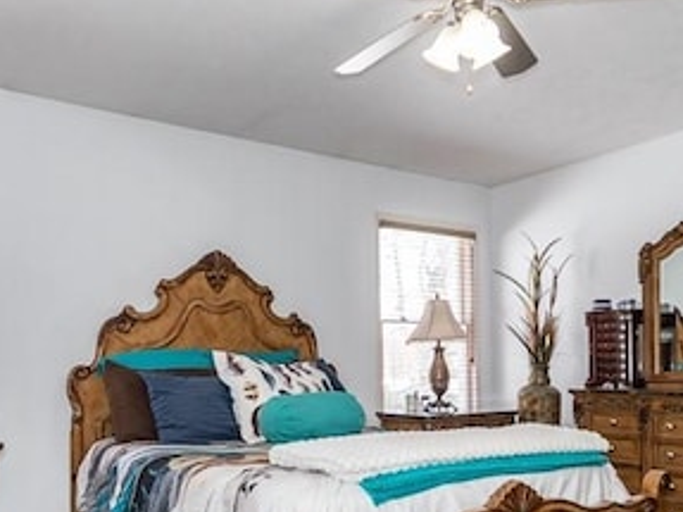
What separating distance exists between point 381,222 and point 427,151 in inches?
25.5

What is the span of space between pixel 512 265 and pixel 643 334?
1.31 metres

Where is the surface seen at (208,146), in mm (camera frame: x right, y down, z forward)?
(-825, -659, 4579)

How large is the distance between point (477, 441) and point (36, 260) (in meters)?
2.52

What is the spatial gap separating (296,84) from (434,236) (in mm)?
2272

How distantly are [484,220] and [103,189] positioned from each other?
3147 millimetres

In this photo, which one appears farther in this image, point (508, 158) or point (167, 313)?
point (508, 158)

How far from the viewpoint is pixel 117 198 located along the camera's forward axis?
4.17 meters

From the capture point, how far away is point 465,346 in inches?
228

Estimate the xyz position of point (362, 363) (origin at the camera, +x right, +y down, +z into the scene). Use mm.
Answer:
(147, 761, 5088)

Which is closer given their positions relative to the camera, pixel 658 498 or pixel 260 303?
pixel 658 498

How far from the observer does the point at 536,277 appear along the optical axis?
5.51 meters

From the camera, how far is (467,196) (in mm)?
5949

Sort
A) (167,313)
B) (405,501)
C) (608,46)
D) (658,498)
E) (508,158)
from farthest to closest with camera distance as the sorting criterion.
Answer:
(508,158)
(167,313)
(608,46)
(658,498)
(405,501)

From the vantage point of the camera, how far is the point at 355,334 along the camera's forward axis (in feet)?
16.7

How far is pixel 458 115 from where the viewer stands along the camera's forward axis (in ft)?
14.2

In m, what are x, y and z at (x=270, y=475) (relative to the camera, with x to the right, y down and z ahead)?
(-0.23, 0.71, 2.31)

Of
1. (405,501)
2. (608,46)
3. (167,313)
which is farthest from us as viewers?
(167,313)

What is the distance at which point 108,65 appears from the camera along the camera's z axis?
11.7ft

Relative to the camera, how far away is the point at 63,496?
3.72 m

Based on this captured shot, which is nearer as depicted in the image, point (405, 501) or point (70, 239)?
point (405, 501)

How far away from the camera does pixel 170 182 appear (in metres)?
4.40

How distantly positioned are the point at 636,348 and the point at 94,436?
11.1 ft
